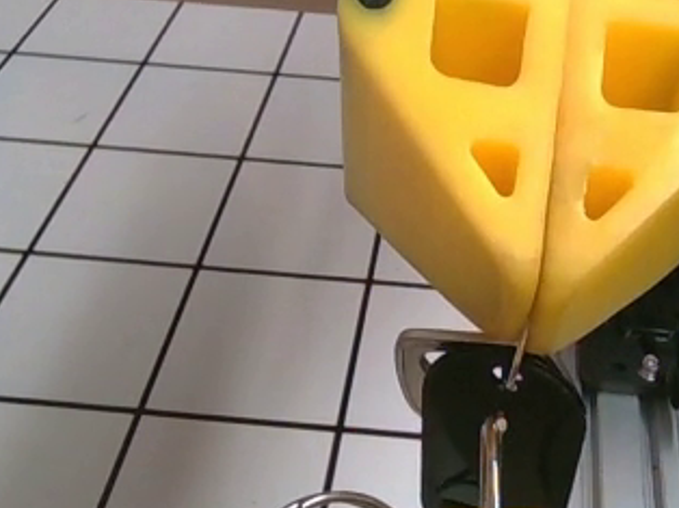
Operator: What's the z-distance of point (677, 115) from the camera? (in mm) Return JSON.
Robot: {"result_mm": 87}
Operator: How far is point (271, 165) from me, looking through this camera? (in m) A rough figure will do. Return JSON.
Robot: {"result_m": 0.57}
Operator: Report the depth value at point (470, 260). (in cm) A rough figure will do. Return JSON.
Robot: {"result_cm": 9}
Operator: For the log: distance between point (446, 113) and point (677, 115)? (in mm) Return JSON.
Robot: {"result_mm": 25}
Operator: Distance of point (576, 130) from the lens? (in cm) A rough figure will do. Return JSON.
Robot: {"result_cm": 9}
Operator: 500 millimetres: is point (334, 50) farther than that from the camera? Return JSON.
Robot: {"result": true}
